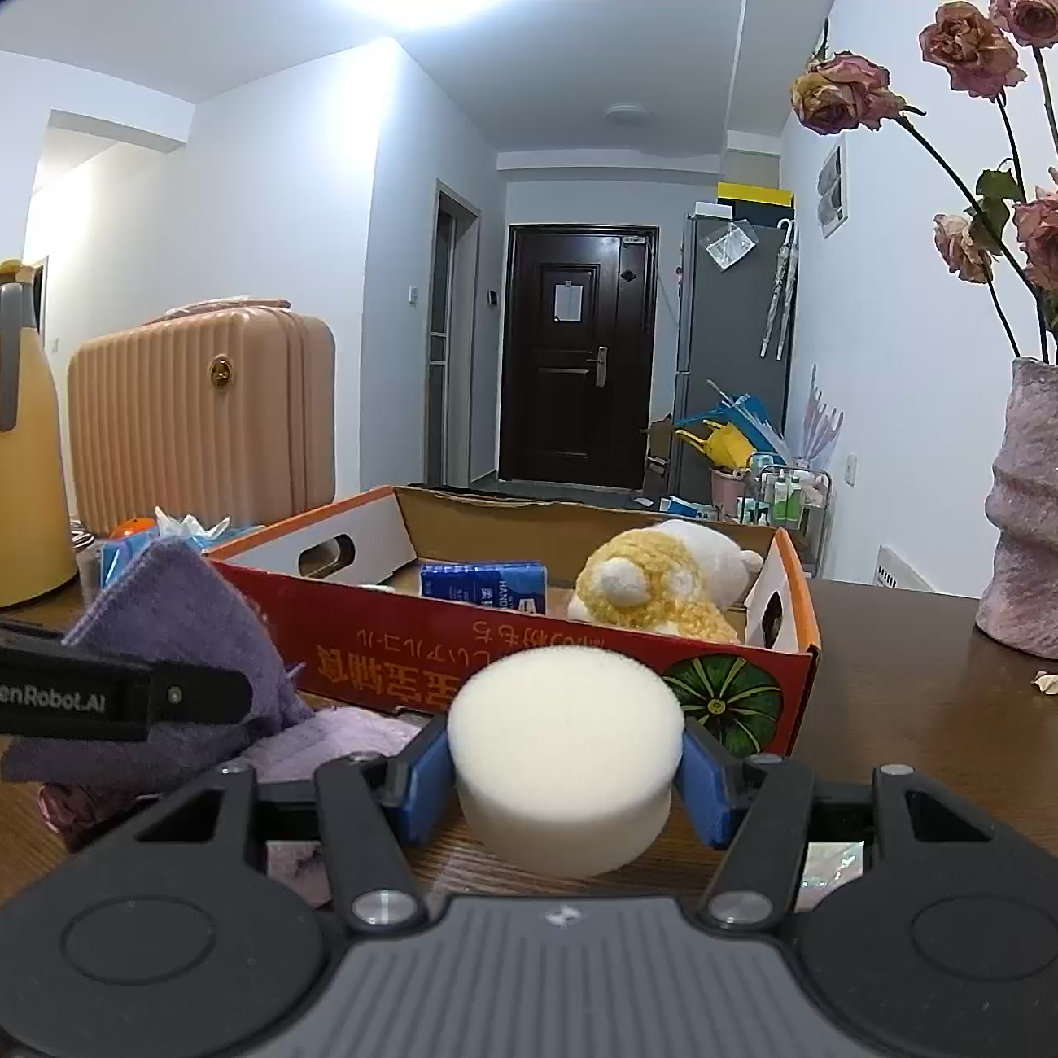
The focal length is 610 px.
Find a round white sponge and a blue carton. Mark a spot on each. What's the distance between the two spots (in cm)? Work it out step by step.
Round white sponge: at (565, 758), depth ≈ 11.2 cm
Blue carton: at (483, 583), depth ≈ 34.6 cm
Gap across the image ≈ 5.8 cm
Depth gap = 34.6 - 11.2 = 23.4 cm
Distance = √(gap across the image² + depth gap²) = √(5.8² + 23.4²) = 24.1 cm
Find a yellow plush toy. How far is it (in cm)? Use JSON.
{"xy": [662, 579], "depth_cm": 26.6}
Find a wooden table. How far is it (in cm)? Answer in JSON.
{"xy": [972, 774], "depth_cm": 25.6}
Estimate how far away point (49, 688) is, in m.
0.094
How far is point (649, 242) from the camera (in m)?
3.996
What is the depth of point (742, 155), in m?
2.846
